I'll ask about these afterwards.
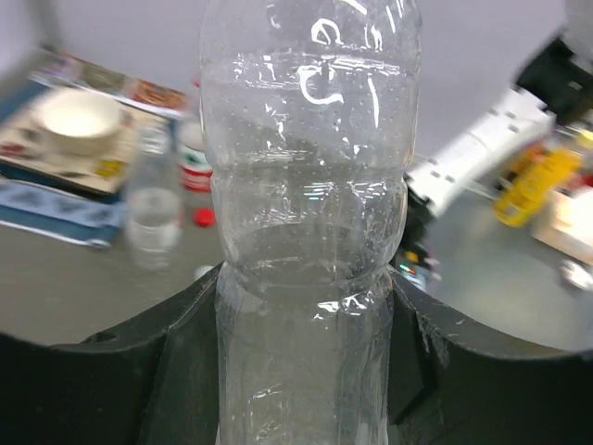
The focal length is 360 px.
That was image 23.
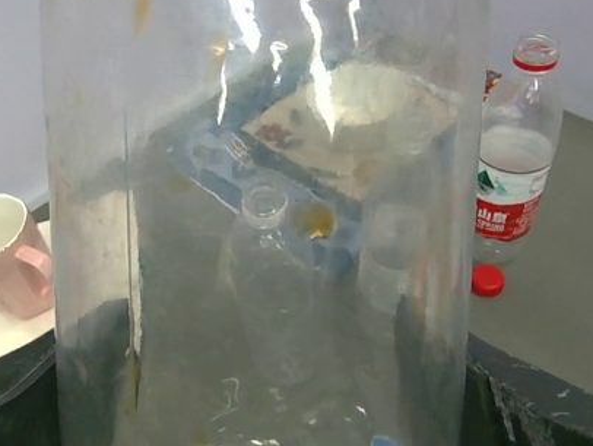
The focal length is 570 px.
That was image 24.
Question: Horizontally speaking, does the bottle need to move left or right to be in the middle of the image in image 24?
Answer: left

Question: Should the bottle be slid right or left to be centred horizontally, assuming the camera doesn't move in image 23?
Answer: right

